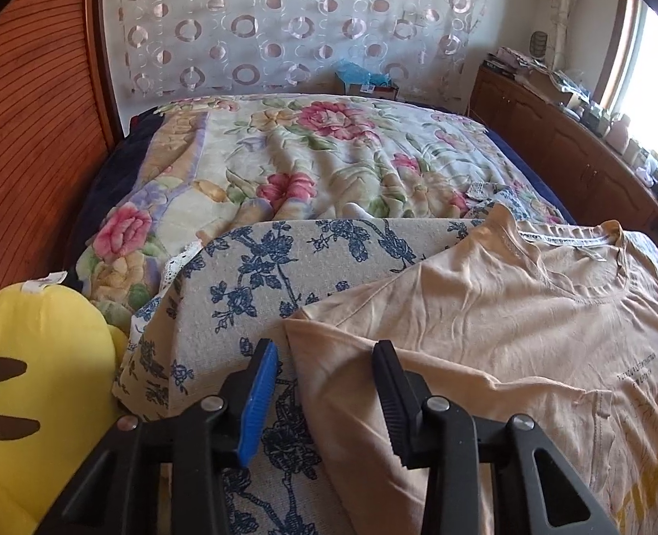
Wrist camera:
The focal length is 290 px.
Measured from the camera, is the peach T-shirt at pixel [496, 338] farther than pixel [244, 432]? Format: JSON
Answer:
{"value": true}
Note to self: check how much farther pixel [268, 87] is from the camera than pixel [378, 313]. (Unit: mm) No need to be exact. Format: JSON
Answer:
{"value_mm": 1370}
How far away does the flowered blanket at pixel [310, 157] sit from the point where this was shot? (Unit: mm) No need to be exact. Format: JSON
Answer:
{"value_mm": 720}
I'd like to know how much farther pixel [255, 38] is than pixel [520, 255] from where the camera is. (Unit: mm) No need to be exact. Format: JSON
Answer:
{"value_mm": 1076}
